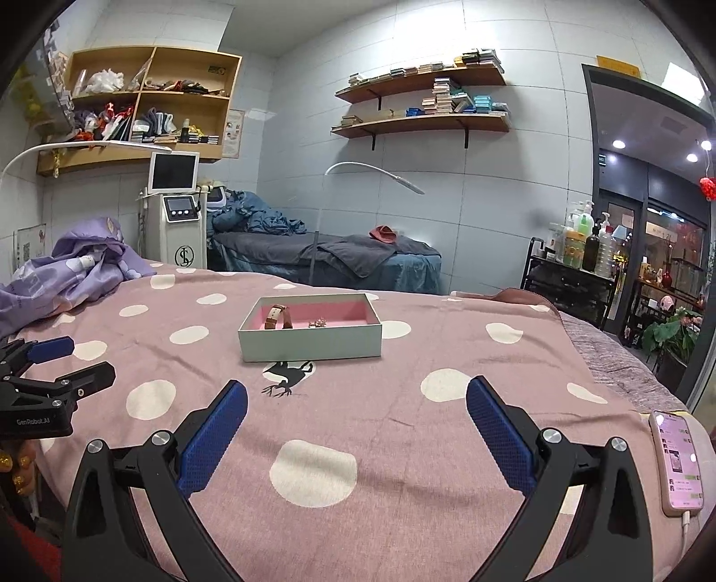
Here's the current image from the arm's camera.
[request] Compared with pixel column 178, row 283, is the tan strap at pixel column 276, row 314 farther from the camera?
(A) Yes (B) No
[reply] (B)
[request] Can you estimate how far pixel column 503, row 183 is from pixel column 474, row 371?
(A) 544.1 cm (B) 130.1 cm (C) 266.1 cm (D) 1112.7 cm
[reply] (B)
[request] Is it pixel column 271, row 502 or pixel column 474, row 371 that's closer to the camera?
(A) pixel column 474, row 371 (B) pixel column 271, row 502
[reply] (B)
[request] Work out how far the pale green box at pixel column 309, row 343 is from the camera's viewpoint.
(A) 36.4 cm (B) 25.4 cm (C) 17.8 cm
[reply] (A)
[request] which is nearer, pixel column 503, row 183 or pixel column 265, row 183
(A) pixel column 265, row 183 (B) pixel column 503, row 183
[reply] (B)
